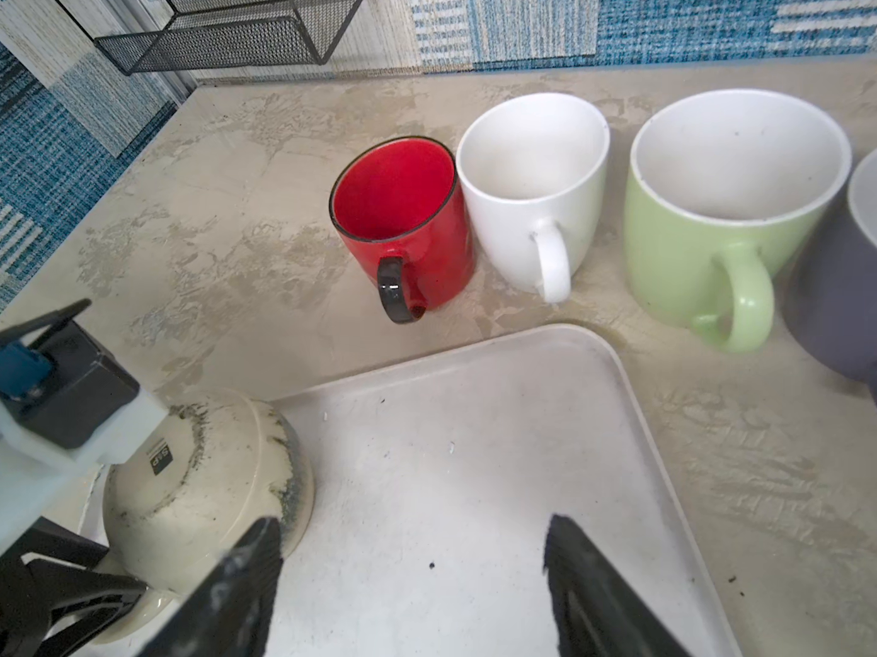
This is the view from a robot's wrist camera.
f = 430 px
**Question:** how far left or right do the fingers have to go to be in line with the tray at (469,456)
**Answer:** Right 3.7 centimeters.

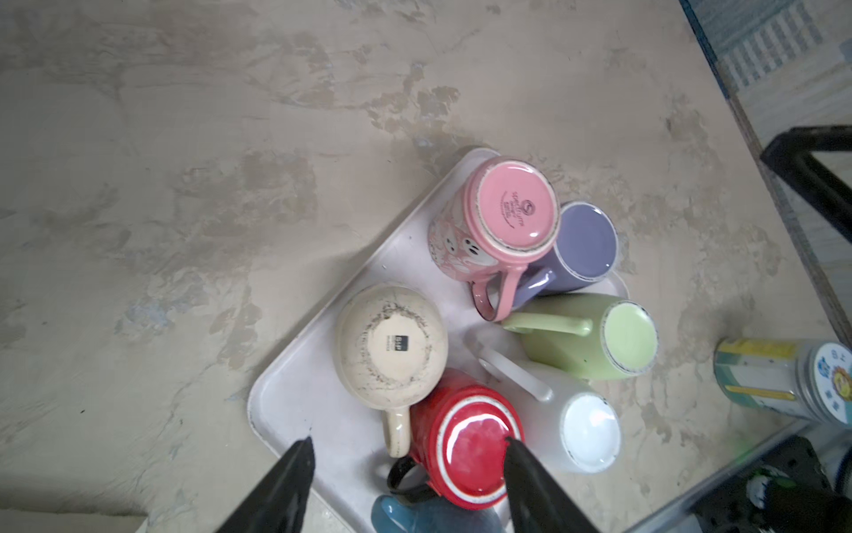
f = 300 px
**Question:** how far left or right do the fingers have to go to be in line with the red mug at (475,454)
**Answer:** Right 5.2 centimeters.

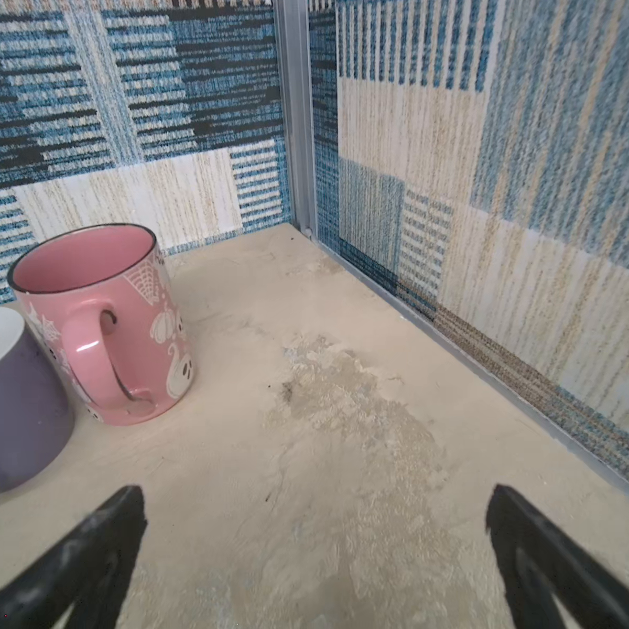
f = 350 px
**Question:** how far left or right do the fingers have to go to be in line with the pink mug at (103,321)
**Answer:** Left 11.8 centimeters.

